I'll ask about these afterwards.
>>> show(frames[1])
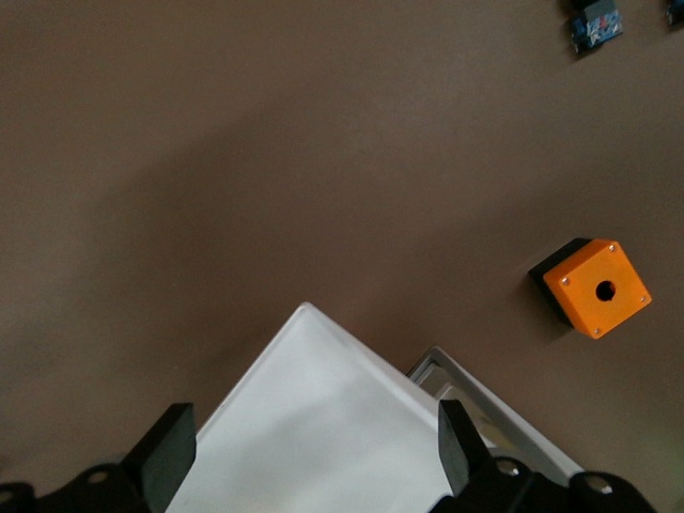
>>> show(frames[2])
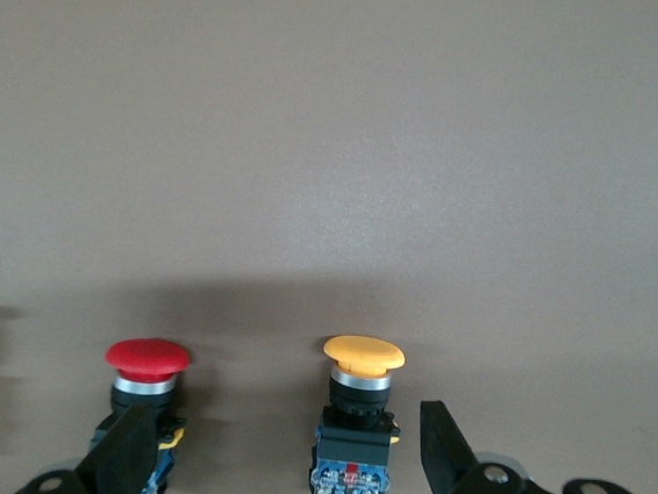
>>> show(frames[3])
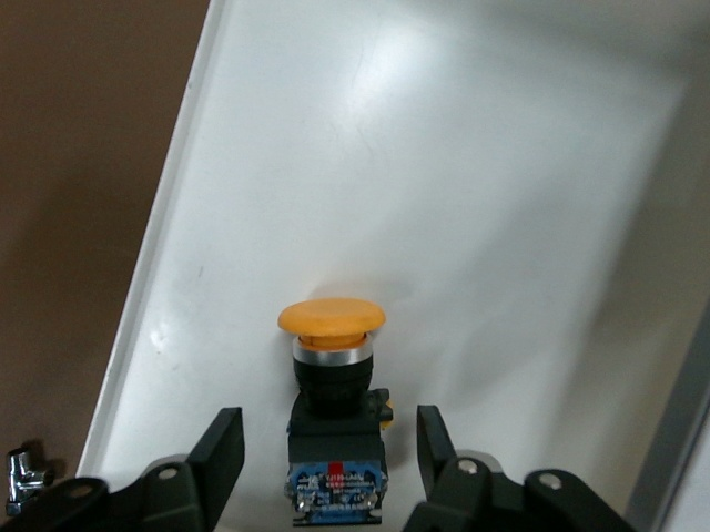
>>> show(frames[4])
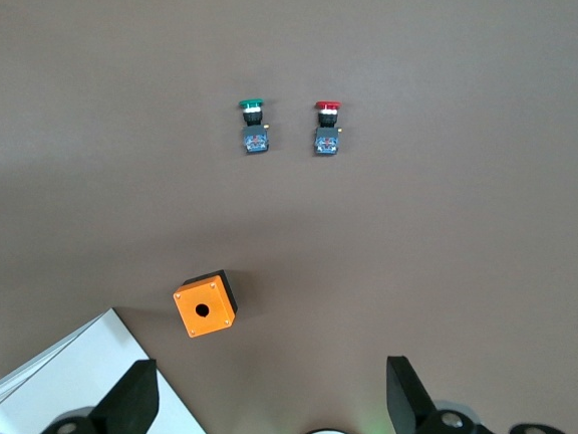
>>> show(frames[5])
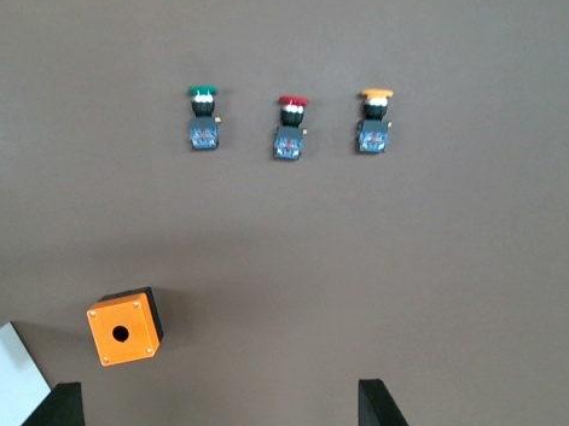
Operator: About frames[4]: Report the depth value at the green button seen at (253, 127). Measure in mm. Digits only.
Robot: 590
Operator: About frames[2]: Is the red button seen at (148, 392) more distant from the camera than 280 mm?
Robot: No
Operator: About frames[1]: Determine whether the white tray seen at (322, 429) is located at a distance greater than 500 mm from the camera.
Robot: No
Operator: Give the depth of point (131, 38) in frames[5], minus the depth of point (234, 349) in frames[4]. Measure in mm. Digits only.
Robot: -93
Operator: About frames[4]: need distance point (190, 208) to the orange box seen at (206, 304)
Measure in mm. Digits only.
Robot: 159
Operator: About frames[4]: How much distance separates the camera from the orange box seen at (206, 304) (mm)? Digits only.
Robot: 606
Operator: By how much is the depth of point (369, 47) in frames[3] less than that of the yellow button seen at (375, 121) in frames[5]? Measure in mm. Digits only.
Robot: 430
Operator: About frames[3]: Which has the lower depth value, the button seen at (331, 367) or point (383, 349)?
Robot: button seen at (331, 367)
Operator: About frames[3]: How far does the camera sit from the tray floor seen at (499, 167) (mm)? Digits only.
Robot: 176
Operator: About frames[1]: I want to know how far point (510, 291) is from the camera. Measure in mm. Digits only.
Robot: 478
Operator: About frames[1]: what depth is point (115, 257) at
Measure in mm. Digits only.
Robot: 454
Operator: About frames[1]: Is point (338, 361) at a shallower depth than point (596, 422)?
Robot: Yes
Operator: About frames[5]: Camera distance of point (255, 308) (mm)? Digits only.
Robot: 651
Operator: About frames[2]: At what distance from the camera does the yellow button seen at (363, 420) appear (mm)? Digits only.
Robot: 217
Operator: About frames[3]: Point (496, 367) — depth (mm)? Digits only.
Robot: 185
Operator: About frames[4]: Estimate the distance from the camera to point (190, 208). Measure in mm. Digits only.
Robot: 644
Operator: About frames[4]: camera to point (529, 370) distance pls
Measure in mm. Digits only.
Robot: 667
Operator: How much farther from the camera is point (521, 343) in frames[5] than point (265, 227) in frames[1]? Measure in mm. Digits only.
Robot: 217
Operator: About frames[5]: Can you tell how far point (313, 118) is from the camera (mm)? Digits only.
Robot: 620
